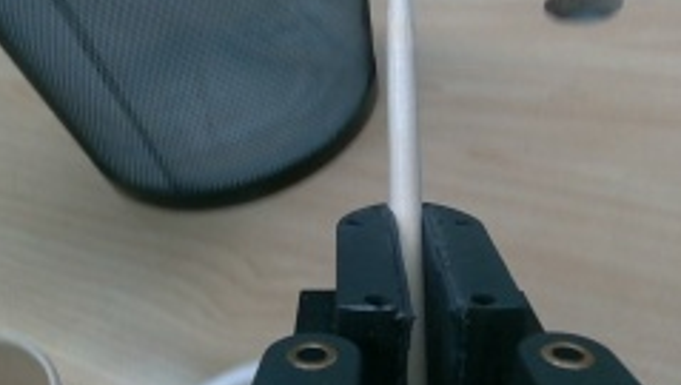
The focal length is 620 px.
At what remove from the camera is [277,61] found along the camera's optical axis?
30.3 cm

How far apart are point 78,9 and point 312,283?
15.5cm

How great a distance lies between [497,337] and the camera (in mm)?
75

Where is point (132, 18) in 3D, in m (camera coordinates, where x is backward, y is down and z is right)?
(-0.261, -0.072, -0.086)

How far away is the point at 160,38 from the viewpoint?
27.0 cm

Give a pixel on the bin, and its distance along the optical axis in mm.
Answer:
[180, 32], 271 mm

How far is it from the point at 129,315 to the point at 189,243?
49 millimetres

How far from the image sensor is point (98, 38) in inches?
10.49

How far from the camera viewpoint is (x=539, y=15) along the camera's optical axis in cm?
41.0

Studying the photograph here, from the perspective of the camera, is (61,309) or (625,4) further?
(625,4)

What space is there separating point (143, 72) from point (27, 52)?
0.062 meters

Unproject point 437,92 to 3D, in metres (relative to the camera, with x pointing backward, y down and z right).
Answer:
(-0.376, -0.060, 0.059)

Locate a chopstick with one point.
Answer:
(400, 89)

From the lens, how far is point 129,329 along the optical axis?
30.1 cm

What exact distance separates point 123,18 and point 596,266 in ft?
0.741

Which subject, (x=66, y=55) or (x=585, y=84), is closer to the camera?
(x=66, y=55)

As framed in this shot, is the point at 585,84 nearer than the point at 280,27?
No

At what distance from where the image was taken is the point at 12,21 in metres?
0.280

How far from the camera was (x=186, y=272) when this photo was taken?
0.320 metres
